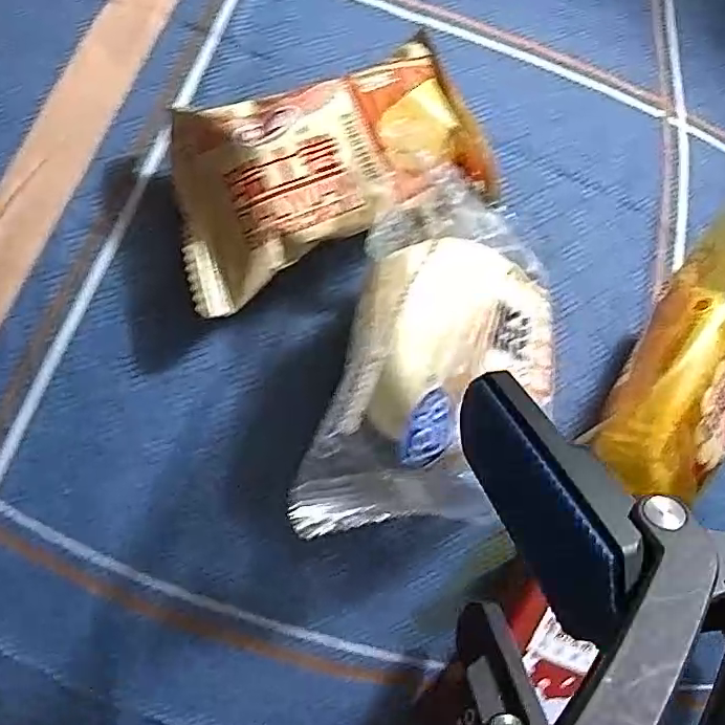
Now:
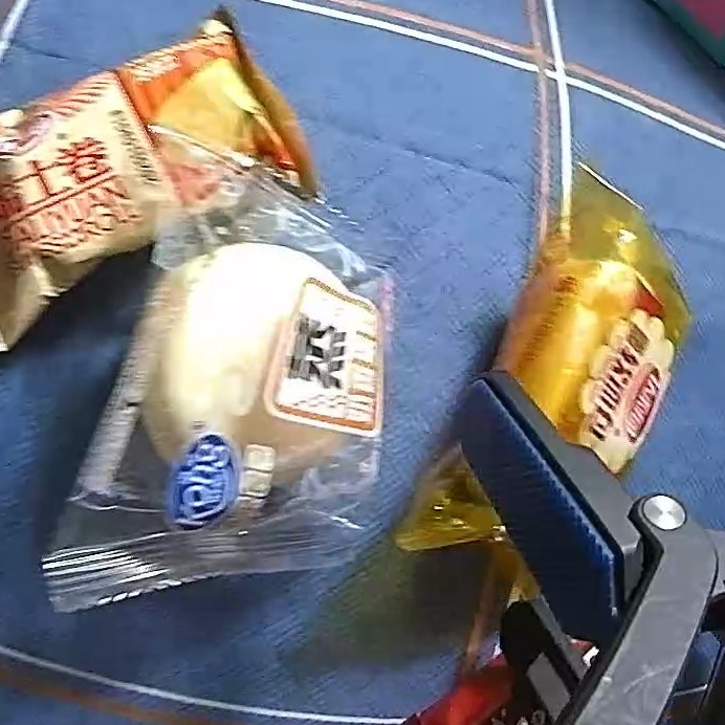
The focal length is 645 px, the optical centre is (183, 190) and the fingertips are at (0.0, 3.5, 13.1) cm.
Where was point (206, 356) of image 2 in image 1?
[429, 326]
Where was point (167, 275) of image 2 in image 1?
[376, 260]
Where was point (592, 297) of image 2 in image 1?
[720, 320]
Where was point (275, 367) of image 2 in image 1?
[481, 340]
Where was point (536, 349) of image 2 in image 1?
[675, 356]
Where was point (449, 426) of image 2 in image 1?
[580, 419]
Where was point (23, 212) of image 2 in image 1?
[265, 193]
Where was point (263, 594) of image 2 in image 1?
[428, 543]
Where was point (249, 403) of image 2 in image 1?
[463, 367]
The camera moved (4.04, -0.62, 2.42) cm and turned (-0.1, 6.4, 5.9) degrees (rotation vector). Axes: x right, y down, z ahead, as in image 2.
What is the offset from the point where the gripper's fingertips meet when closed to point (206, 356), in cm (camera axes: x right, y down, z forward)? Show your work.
Same point in image 1: (429, 326)
Lens distortion: too large to triangulate
Depth ≈ 12.1 cm
Right of the camera = (x − centre x) × depth ÷ focal length = (206 − 183) × 12.1 ÷ 645 = 0.4 cm
Down from the camera = (y − centre y) × depth ÷ focal length = (356 − 190) × 12.1 ÷ 645 = 3.1 cm
Offset = (right, down, depth) − fingertips = (0.4, 3.1, 12.1) − (0.0, 3.5, 13.1) = (0.4, -0.4, -1.0) cm
Is that point where the fingertips would close? yes
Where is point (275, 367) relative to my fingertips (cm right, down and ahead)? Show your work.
Same point in image 1: (481, 340)
Lens distortion: too large to triangulate
Depth ≈ 12.3 cm
Right of the camera = (x − centre x) × depth ÷ focal length = (275 − 183) × 12.3 ÷ 645 = 1.8 cm
Down from the camera = (y − centre y) × depth ÷ focal length = (367 − 190) × 12.3 ÷ 645 = 3.4 cm
Offset = (right, down, depth) − fingertips = (1.8, 3.4, 12.3) − (0.0, 3.5, 13.1) = (1.8, -0.1, -0.8) cm
Is that point where the fingertips would close? yes
